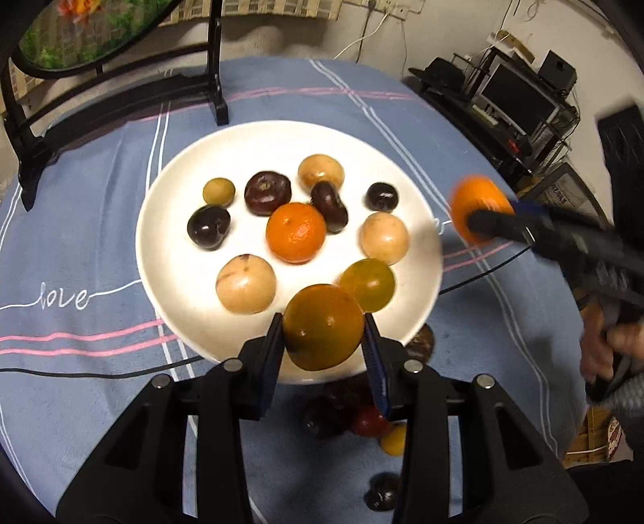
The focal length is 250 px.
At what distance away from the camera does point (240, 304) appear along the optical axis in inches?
5.94

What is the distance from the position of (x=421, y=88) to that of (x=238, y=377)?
134.9 cm

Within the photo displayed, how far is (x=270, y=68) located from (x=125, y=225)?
0.40 metres

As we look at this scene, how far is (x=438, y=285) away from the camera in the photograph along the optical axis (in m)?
0.18

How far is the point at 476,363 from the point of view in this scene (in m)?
0.18

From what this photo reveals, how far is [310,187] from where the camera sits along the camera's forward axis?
22.0 centimetres

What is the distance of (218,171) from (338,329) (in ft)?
0.65

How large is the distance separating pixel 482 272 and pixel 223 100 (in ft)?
1.31

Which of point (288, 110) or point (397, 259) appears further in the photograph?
point (288, 110)

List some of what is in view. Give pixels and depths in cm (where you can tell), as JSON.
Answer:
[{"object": "round white plate", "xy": [161, 250], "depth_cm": 15.9}, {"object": "greenish-orange mandarin", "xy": [322, 327], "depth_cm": 9.9}, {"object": "blue striped tablecloth", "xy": [81, 242]}]

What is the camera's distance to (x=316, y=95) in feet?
1.11

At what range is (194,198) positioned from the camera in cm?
20.1

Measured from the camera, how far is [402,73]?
3.290ft

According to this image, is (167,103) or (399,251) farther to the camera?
(167,103)

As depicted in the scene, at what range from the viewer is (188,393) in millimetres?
66

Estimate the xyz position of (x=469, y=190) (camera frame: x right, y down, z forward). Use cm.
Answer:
(9.1, -3.9, 12.8)

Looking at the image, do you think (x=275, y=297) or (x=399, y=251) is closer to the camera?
(x=275, y=297)

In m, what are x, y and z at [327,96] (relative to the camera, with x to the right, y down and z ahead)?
(0.009, -0.259, 0.344)
